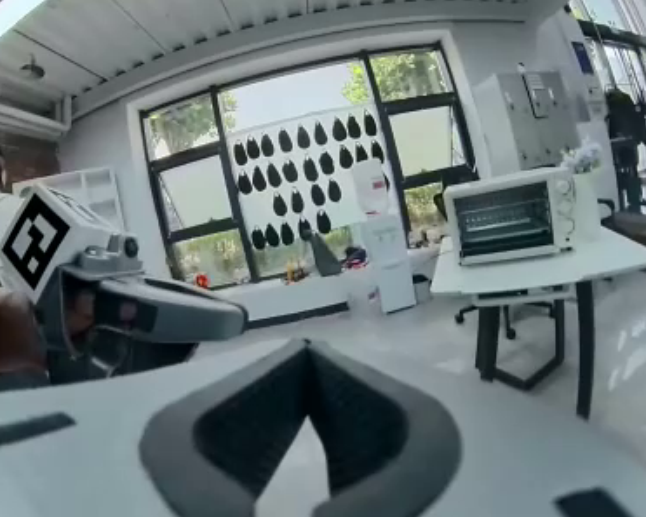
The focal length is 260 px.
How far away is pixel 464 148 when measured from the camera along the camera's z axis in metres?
2.58

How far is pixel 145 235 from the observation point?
2.41m

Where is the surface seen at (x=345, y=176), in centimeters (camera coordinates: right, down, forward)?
(24.1, -85.4, 266.3)

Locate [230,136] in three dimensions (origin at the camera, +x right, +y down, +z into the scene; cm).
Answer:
(-99.1, -128.3, 251.4)

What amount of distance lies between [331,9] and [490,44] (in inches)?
71.41

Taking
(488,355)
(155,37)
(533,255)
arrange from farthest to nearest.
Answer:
(155,37) → (488,355) → (533,255)

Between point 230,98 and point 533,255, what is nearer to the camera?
point 533,255

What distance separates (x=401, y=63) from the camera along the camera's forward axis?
2413mm

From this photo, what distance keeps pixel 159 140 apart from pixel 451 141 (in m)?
3.37

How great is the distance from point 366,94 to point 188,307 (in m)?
2.99

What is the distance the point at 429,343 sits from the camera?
1735 millimetres

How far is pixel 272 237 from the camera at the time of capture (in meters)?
2.77

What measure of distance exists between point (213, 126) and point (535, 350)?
3.32 metres

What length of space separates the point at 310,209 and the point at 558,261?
7.523ft

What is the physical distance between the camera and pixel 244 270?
2805mm

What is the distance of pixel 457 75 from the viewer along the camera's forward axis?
226.2 centimetres

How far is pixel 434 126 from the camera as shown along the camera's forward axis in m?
2.61

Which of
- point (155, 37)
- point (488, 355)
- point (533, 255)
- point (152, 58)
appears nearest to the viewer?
point (533, 255)

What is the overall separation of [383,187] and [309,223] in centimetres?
94.3

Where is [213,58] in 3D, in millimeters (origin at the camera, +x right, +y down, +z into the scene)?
(-1071, -1912, 1979)

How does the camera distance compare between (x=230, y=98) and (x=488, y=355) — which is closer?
(x=488, y=355)

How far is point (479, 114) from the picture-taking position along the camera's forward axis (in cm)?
218.8

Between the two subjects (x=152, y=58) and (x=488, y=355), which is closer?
(x=488, y=355)
